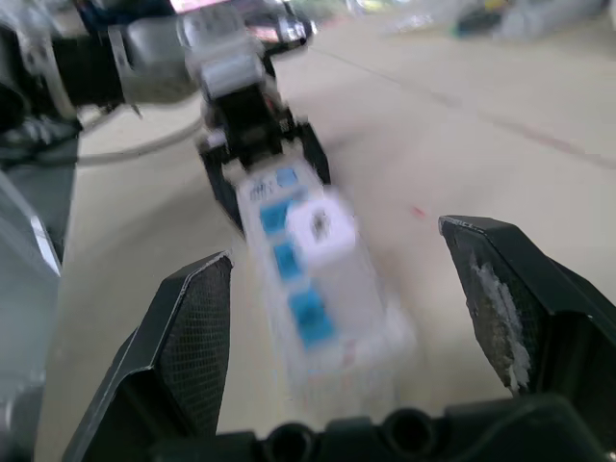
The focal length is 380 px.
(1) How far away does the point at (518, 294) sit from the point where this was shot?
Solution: about 6.5 centimeters
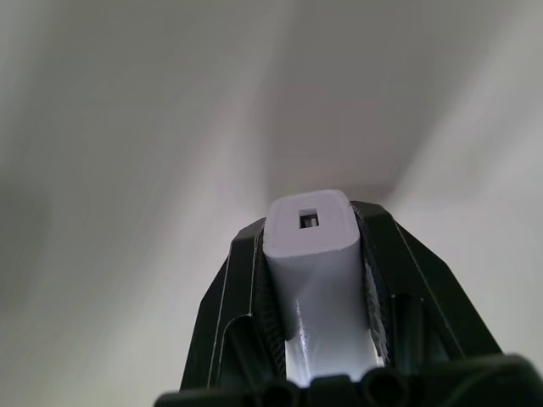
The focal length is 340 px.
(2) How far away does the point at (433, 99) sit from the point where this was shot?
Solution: about 8.5 centimeters
